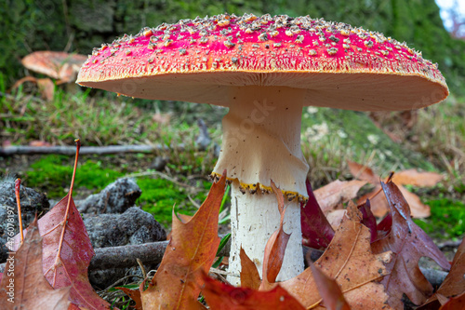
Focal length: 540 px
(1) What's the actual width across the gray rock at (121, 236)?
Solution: 1.5 inches
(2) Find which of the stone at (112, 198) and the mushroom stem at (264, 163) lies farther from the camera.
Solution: The stone
